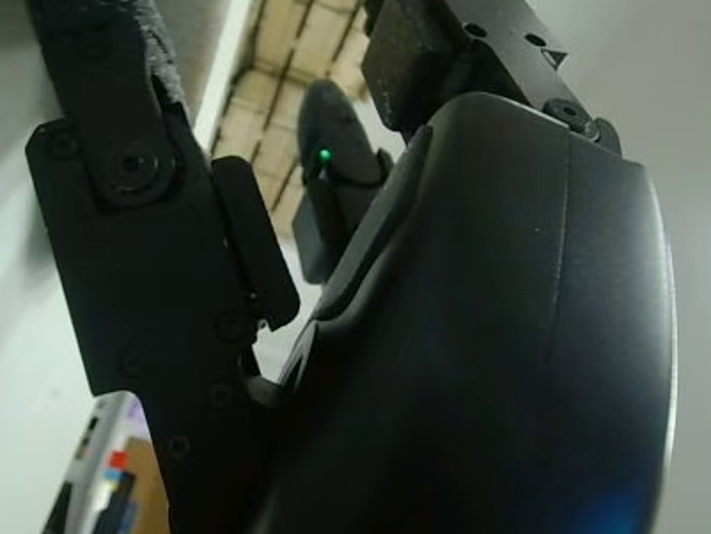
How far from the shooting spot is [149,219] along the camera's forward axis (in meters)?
0.072

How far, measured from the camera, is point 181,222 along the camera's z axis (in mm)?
73

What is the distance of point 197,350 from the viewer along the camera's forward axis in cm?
7.2

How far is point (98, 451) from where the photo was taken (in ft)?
3.585

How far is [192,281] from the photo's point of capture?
7.3 cm
